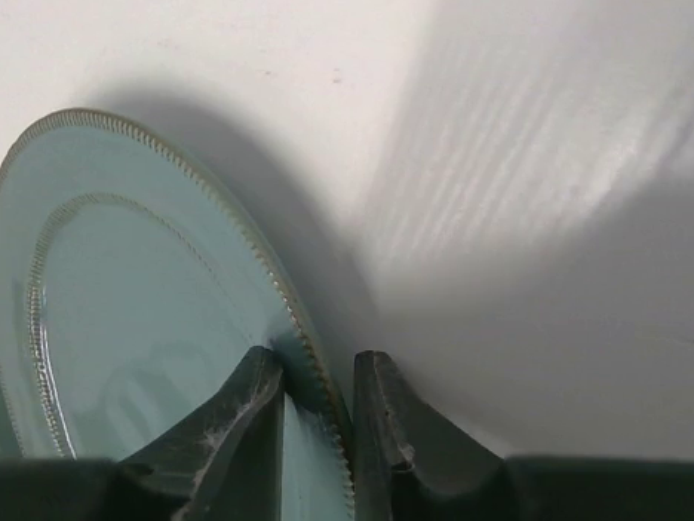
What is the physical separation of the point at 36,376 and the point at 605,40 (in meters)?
0.254

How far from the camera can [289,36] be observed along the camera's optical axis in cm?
13.8

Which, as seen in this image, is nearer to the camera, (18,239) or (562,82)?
(562,82)

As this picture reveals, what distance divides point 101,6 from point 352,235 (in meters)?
0.123

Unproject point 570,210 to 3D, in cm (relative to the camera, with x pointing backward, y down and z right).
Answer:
(-10.7, -0.9, 4.0)

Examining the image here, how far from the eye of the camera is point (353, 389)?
0.444 feet

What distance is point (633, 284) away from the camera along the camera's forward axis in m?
0.102

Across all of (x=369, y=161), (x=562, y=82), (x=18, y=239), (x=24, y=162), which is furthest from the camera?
(x=18, y=239)

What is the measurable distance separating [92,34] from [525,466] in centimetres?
20.7

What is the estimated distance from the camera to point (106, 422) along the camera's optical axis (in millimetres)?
226

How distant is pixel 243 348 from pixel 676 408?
105 millimetres

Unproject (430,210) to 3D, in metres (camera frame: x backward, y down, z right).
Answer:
(-0.124, -0.011, 0.018)

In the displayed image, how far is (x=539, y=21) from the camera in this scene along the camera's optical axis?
4.11 inches

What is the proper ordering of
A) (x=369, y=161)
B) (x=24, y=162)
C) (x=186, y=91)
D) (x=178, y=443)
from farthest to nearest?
(x=24, y=162), (x=186, y=91), (x=369, y=161), (x=178, y=443)

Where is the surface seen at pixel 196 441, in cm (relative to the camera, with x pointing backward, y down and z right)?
(-8.4, 2.7, -2.2)

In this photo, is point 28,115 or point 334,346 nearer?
point 334,346

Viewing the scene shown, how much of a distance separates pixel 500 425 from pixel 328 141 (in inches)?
2.93

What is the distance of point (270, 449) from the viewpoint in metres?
0.115

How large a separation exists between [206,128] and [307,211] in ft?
0.136

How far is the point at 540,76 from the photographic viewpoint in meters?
0.106

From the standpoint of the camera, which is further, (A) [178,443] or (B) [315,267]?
(B) [315,267]

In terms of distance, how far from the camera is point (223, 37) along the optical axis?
151 mm

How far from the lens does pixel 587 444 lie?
112mm
